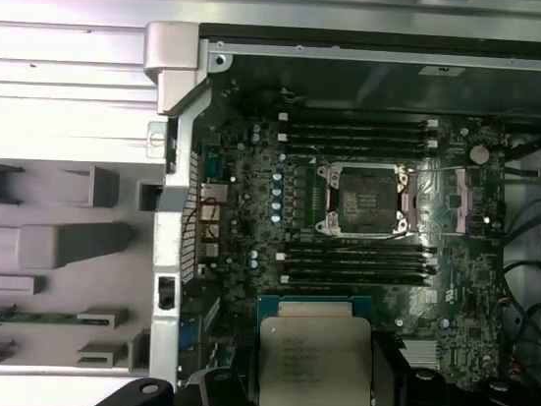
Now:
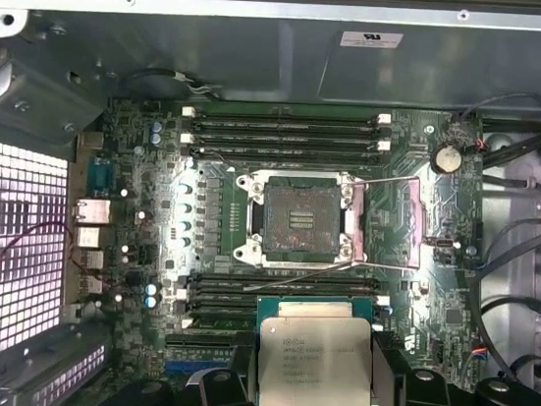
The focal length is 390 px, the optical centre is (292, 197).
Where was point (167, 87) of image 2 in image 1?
[270, 98]
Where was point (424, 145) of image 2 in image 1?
[461, 143]
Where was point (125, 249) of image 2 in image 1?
[234, 222]
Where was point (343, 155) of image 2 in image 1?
[399, 151]
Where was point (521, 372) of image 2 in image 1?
[534, 317]
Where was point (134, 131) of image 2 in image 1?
[236, 131]
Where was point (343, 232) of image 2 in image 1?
[399, 210]
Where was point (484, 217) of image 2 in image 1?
[506, 199]
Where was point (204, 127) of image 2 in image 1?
[292, 128]
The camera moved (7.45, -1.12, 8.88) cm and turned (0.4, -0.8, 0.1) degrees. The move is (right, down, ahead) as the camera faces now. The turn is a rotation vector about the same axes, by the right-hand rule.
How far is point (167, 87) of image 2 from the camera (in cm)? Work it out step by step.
Same point in image 1: (270, 98)
Lens distortion: small
Without the rotation = (270, 98) rotated by (-0.4, 0.8, -0.1) degrees = (275, 101)
Shift in x = 275 − 167 = 108 px
Pixels from centre = 275 − 292 = -17 px
Depth = (focal length × move right − pixels from centre × move ahead) / shift = (390 × 7.45 − (-17) × 8.88) / 108 = (2905.5 − (-150.96)) / 108 = 3056.46 / 108 = 28.3 cm
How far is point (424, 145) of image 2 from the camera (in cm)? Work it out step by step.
Same point in image 1: (461, 143)
Lens distortion: small
Without the rotation = (461, 143) rotated by (-0.4, 0.8, -0.1) degrees = (467, 145)
Shift in x = 467 − 424 = 43 px
Pixels from centre = 467 − 292 = 175 px
Depth = (focal length × move right − pixels from centre × move ahead) / shift = (390 × 7.45 − 175 × 8.88) / 43 = (2905.5 − 1554) / 43 = 1351.5 / 43 = 31.4 cm
